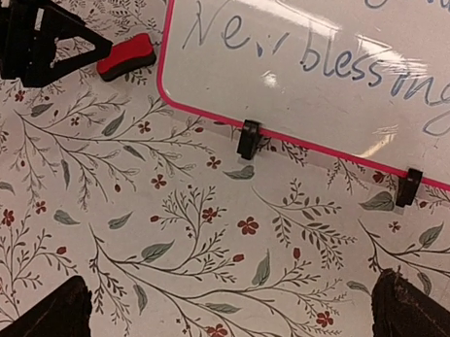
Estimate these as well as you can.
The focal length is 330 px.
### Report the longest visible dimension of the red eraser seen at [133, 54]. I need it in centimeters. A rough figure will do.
7 cm

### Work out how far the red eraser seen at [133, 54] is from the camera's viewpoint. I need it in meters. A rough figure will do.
0.36 m

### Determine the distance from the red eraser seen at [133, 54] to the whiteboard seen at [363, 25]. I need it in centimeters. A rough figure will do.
24 cm

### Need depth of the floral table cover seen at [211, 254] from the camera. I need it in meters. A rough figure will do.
0.27 m

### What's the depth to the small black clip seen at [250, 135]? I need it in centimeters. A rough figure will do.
29 cm

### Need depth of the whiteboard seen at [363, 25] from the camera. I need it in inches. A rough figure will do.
10 in

